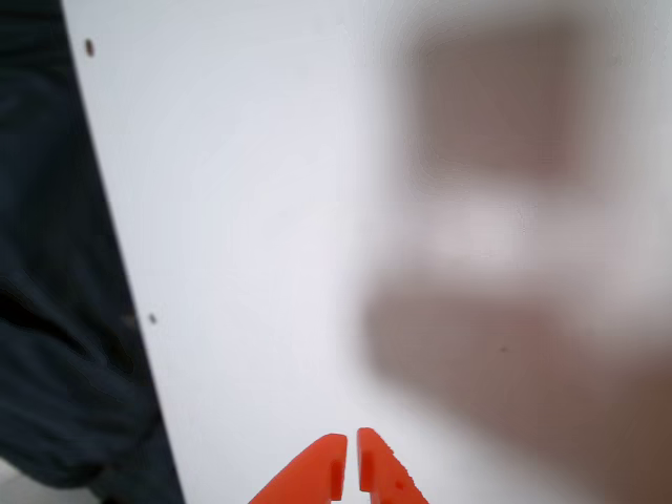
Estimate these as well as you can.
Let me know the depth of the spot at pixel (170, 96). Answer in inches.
6.4 in
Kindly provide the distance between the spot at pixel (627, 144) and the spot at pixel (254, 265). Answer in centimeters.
14.1 cm
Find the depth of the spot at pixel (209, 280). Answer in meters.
0.196 m
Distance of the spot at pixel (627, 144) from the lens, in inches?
3.4 in
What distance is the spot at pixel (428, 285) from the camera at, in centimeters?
12.7 cm
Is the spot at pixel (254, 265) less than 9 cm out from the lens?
No
